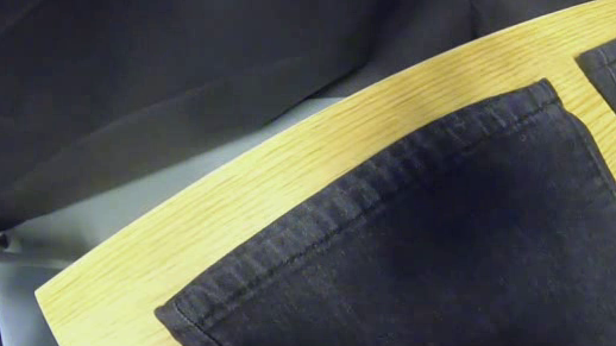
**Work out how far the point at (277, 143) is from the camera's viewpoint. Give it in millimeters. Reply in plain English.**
The estimated depth of the point at (277, 143) from the camera is 167 millimeters.

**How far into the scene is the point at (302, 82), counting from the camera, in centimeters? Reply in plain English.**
The distance between the lens and the point at (302, 82) is 78.2 centimeters.

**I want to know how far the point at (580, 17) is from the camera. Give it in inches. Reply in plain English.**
From the viewpoint of this photo, the point at (580, 17) is 7.2 inches away.

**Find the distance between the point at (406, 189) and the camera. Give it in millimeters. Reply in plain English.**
The point at (406, 189) has a depth from the camera of 153 millimeters.

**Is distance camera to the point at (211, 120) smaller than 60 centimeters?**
No.

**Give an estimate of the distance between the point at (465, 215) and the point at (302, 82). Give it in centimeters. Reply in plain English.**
distance from the point at (465, 215) to the point at (302, 82) is roughly 68.0 centimeters

